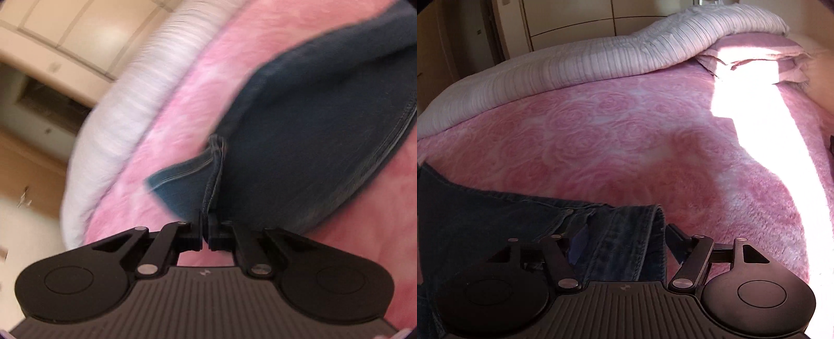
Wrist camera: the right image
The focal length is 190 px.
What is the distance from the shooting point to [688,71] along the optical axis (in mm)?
575

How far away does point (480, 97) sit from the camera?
0.543m

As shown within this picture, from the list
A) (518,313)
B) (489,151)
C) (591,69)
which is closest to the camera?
(518,313)

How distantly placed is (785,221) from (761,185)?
0.223 ft

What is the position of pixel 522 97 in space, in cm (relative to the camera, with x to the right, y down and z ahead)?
(-35.1, -30.5, 57.1)

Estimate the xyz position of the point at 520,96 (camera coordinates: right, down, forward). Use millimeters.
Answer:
(-358, -306, 569)

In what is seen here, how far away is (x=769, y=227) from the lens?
18.4 centimetres

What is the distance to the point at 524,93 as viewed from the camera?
56.4cm

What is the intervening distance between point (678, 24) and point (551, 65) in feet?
1.620

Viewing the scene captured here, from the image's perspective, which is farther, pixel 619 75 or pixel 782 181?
pixel 619 75

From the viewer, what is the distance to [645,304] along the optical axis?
0.160 feet

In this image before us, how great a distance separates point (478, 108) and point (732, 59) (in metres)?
0.943

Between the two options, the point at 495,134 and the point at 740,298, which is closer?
the point at 740,298

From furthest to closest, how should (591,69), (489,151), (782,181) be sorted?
(591,69), (489,151), (782,181)

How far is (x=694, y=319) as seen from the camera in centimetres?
4.1

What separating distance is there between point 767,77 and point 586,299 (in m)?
0.789

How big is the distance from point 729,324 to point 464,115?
908 mm

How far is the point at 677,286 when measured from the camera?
2.20 inches

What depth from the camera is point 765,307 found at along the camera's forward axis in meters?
0.037

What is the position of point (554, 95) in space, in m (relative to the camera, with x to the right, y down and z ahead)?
(-0.213, -0.277, 0.545)

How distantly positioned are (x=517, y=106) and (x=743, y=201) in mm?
668

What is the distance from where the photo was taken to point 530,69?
21.14 inches
